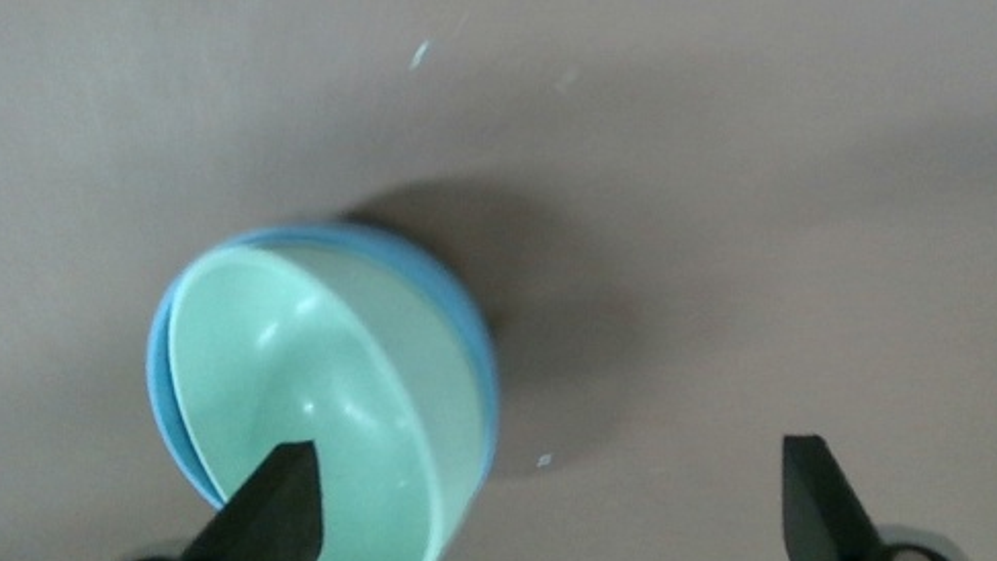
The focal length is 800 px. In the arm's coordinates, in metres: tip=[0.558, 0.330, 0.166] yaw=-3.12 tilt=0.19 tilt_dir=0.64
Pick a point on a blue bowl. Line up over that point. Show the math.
Blue bowl: at (392, 252)
Where the gripper would land: (634, 228)
Offset right in the picture ≈ -0.088 m
Offset up in the picture ≈ -0.003 m
Picture right, in the arm's axes = (cos(yaw), sin(yaw)) = (cos(-3.12), sin(-3.12)) = (-1.000, -0.022)
Picture up, in the arm's axes = (-sin(yaw), cos(yaw)) = (0.022, -1.000)
Move = offset right × picture right + offset up × picture up = -0.088 × (-1.000, -0.022) + (-0.003) × (0.022, -1.000) = (0.088, 0.005) m
Target = tip + move = (0.558, 0.330) + (0.088, 0.005) = (0.646, 0.335) m
Distance to move = √(0.088² + 0.005²) = 0.088 m
Lined up already (within 0.02 m)? 0.088 ≥ 0.02, so no
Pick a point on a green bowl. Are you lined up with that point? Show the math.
Green bowl: at (297, 344)
Where the gripper would land: (634, 228)
Offset right in the picture ≈ -0.135 m
Offset up in the picture ≈ -0.048 m
Picture right, in the arm's axes = (cos(yaw), sin(yaw)) = (cos(-3.12), sin(-3.12)) = (-1.000, -0.022)
Picture up, in the arm's axes = (-sin(yaw), cos(yaw)) = (0.022, -1.000)
Move = offset right × picture right + offset up × picture up = -0.135 × (-1.000, -0.022) + (-0.048) × (0.022, -1.000) = (0.134, 0.051) m
Target = tip + move = (0.558, 0.330) + (0.134, 0.051) = (0.692, 0.381) m
Distance to move = √(0.134² + 0.051²) = 0.143 m
Lined up (within 0.02 m)? 0.143 ≥ 0.02, so no
